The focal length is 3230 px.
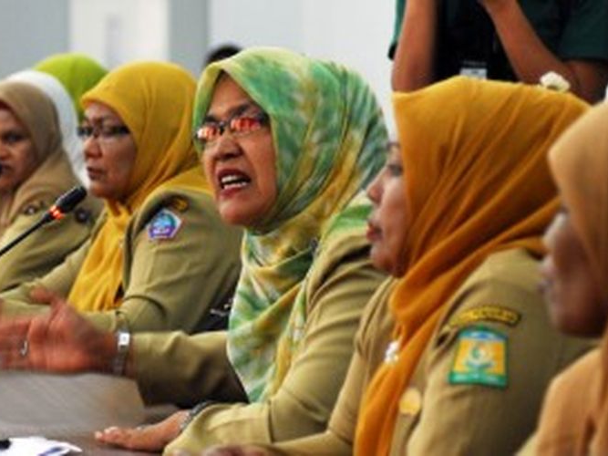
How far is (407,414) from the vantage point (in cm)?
369

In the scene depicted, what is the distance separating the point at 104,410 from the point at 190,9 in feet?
27.4

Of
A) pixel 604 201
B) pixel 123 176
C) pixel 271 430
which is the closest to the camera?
pixel 604 201

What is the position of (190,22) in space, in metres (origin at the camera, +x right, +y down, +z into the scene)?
(-0.47, -0.85, 13.33)

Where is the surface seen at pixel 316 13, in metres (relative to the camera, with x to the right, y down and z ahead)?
(0.04, -0.66, 9.95)

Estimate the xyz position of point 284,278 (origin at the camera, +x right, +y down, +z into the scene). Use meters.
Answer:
(-0.03, 0.08, 5.02)

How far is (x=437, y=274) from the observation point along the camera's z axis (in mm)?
3772

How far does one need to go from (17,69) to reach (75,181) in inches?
235

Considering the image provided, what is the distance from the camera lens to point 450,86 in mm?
3818

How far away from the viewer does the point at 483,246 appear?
372 cm

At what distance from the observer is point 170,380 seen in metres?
5.32

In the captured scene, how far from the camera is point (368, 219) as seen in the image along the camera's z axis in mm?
4186

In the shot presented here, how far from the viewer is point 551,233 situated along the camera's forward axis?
9.76 ft

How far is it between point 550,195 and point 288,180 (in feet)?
4.35

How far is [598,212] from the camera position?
281 centimetres

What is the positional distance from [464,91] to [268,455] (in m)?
0.51

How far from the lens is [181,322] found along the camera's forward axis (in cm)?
616

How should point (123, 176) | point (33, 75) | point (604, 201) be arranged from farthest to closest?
point (33, 75), point (123, 176), point (604, 201)

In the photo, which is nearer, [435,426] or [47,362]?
[435,426]

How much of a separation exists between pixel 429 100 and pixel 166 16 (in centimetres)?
971

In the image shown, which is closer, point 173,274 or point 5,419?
point 5,419

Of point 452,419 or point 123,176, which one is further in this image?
point 123,176

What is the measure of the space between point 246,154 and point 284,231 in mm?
147
